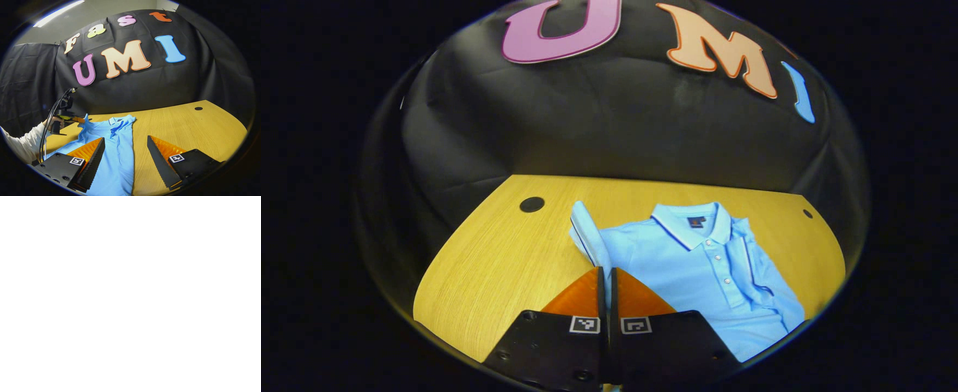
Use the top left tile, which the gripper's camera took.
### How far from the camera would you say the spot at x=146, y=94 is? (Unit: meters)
0.638 m

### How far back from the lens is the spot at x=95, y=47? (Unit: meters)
0.644 m

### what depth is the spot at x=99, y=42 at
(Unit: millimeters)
630 mm

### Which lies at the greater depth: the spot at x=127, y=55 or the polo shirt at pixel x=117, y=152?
the spot at x=127, y=55

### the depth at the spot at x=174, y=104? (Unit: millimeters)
604 mm

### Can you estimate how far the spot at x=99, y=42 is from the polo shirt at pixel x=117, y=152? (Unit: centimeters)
94.4 cm

